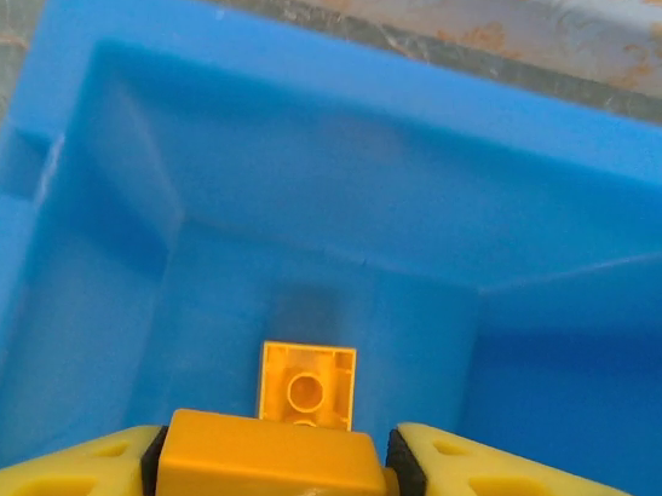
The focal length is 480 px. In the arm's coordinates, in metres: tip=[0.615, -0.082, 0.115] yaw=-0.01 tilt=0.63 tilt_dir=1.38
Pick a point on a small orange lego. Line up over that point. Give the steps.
Small orange lego: at (308, 380)
Going straight down, the gripper lands at: (277, 449)
Offset right in the image ~ 0.018 m
Offset up in the image ~ 0.010 m
Image right, in the arm's axes = (cos(yaw), sin(yaw)) = (cos(-0.01), sin(-0.01)) = (1.000, -0.010)
Image up, in the arm's axes = (-sin(yaw), cos(yaw)) = (0.010, 1.000)
Move = offset right * image right + offset up * image up = 0.018 * (1.000, -0.010) + 0.010 * (0.010, 1.000) = (0.018, 0.010) m
Goal = tip + move = (0.615, -0.082) + (0.018, 0.010) = (0.633, -0.072) m
Length of the move = sqrt(0.018**2 + 0.010**2) = 0.021 m
Lined up before moving (within 0.02 m)? 0.021 >= 0.02, so no
